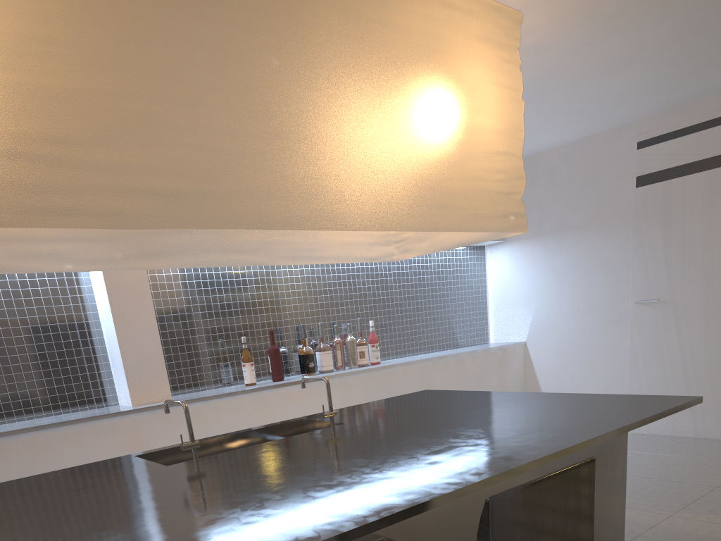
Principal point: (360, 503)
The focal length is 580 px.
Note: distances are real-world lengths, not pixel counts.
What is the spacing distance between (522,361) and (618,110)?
1080 mm

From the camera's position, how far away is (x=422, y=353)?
2.74 metres

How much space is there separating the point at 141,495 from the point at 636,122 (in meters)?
2.42

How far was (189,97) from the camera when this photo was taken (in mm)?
806

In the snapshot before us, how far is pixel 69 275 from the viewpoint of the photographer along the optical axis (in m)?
1.76

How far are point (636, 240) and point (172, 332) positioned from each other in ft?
6.12

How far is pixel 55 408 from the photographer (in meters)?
1.79

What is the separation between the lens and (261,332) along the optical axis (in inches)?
86.3

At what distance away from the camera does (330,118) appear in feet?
3.11

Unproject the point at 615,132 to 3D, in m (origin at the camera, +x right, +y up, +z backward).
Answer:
(1.02, 1.48, -2.31)

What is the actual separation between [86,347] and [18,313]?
0.20 m

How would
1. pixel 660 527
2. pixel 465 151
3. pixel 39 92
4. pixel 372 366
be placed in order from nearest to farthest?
pixel 39 92
pixel 465 151
pixel 660 527
pixel 372 366

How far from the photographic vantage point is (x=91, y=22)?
2.35ft

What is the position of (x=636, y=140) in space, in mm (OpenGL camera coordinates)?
(1074, 1414, -2258)

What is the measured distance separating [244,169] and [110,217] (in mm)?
224

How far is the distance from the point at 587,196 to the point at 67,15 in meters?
2.31

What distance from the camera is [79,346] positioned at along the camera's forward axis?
5.92ft

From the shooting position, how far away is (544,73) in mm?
1684

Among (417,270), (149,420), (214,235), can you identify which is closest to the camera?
(214,235)

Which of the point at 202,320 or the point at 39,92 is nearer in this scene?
the point at 39,92

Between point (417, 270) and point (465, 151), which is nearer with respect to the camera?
point (465, 151)

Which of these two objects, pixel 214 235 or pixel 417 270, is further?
pixel 417 270

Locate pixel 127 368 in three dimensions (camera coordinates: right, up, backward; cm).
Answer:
(-72, 42, -179)
